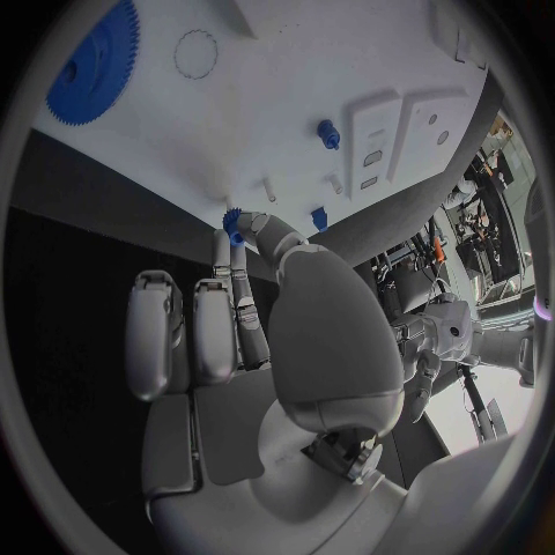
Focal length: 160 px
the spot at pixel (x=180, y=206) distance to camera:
12.6 centimetres
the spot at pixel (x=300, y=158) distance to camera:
12.4 centimetres
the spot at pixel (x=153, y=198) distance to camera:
10.6 centimetres
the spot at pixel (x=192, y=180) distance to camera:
10.8 centimetres
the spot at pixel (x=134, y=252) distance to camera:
13.8 centimetres
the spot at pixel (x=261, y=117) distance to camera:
8.4 centimetres
